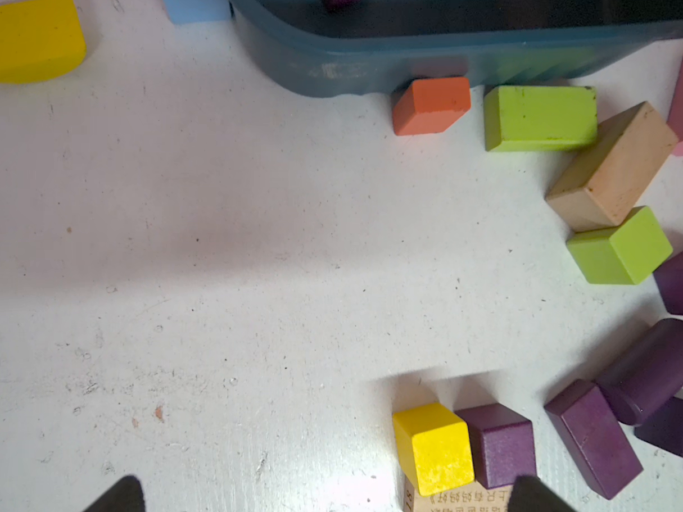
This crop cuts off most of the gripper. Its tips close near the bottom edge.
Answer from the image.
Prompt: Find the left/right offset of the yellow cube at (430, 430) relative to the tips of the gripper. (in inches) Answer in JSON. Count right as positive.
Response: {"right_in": 2.0}

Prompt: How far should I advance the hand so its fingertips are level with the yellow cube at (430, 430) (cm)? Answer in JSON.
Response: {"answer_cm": 7.1}

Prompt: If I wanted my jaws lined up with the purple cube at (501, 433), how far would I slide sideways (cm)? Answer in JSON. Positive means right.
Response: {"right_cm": 8.8}

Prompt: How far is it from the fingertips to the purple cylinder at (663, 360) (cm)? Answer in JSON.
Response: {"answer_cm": 21.7}

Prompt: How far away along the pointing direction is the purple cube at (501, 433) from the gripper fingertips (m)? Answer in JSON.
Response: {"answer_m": 0.075}

